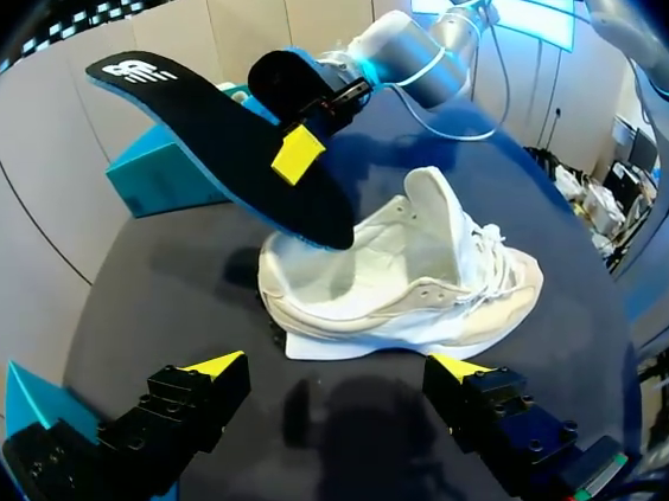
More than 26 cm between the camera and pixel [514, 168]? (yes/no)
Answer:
Yes
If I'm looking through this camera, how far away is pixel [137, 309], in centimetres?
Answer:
The depth is 28.2 cm.
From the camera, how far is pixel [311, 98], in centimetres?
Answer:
It's about 21.0 cm away.
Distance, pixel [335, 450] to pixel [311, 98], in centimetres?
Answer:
Straight line: 32.6 cm.
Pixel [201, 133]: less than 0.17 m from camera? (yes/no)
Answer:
Yes
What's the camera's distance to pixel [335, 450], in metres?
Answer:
The depth is 0.170 m.
